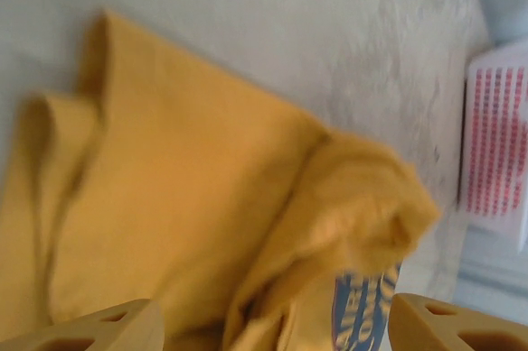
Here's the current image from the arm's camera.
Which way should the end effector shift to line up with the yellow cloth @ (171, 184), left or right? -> For the yellow cloth @ (171, 184), it's left.
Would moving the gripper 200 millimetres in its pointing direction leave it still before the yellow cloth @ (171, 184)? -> Nope.
